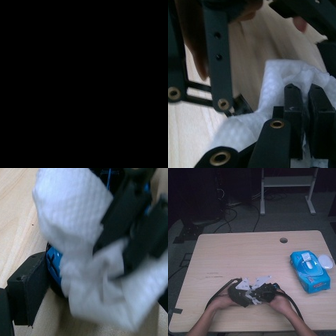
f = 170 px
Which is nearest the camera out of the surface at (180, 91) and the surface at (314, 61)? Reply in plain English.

Of the surface at (180, 91) and the surface at (314, 61), nearest the camera position is the surface at (180, 91).

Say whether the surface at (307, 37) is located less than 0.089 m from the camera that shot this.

No.

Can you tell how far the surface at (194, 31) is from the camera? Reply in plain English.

The surface at (194, 31) has a depth from the camera of 0.088 m.

